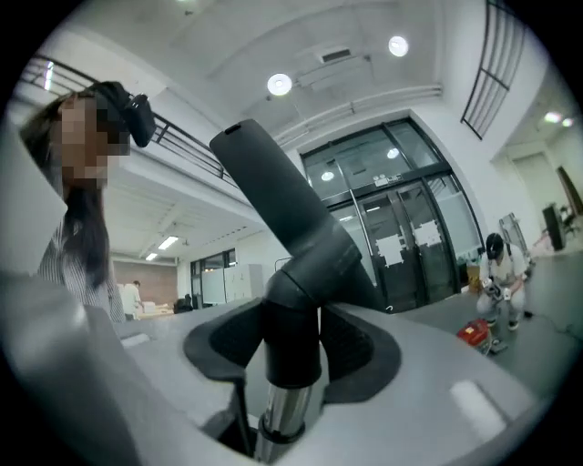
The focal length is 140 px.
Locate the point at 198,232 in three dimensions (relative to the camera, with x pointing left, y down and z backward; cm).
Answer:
(261.4, -0.8, -335.8)

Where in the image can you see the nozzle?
(272, 197)

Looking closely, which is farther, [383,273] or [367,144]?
[367,144]

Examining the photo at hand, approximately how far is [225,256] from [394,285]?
4932 millimetres

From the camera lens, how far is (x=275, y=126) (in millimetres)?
3510

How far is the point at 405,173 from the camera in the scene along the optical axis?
7.909 feet

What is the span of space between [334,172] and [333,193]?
63.4 centimetres

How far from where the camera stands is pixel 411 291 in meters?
2.04

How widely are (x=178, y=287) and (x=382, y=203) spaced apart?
343.29 inches

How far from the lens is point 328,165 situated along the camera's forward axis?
347.4cm

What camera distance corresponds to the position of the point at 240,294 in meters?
2.89

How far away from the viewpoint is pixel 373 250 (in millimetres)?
2539

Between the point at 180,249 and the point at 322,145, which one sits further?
the point at 180,249

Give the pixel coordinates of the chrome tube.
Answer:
(282, 416)

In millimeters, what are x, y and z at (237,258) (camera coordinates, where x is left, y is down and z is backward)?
(1585, 724, -3737)

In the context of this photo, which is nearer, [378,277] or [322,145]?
[378,277]

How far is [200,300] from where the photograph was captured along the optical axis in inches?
180.76

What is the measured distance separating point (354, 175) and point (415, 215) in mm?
1694

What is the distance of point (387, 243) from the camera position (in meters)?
2.43
